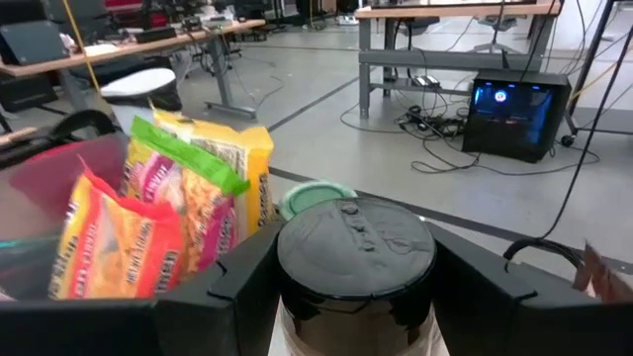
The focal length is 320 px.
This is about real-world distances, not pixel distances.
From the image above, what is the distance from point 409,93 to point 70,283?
317.1 cm

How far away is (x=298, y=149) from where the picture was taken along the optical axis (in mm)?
2316

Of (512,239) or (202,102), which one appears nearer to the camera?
(512,239)

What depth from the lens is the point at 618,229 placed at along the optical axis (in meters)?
1.474

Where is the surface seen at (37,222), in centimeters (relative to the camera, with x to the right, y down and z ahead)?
(-29.2, 4.4, 32.8)

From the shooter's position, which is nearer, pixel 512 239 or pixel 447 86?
pixel 512 239

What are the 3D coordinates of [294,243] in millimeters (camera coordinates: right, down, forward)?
(-7, 18, 90)

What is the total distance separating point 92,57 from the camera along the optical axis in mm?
1868

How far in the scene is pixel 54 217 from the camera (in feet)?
1.117

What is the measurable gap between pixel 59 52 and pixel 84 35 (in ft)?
1.265

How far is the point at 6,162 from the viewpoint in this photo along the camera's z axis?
48.6 cm

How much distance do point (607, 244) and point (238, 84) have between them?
3.558 m

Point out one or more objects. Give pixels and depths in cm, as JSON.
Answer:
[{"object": "lit computer tower", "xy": [514, 113], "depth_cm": 188.2}]

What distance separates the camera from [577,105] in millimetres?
2365

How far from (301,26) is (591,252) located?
6.771 m

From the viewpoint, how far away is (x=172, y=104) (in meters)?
2.030

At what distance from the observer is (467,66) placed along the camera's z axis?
6.845ft

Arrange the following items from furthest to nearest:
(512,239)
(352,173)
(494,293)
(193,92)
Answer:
(193,92)
(352,173)
(512,239)
(494,293)
